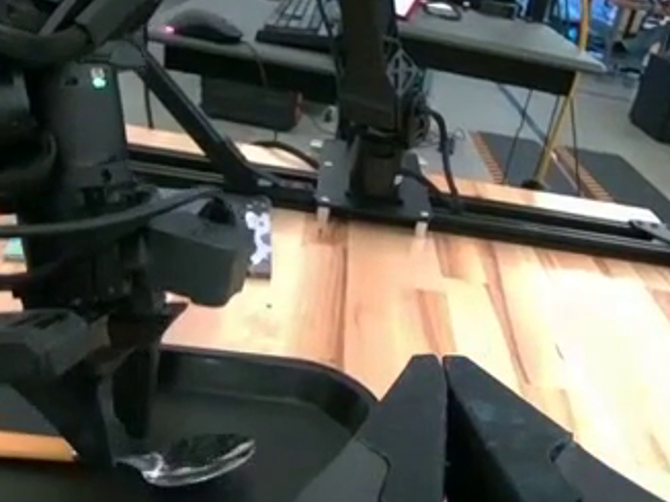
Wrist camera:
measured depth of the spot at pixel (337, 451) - 40.9 cm
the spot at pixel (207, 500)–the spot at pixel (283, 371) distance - 10.4 cm
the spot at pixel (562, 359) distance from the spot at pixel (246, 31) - 85.7 cm
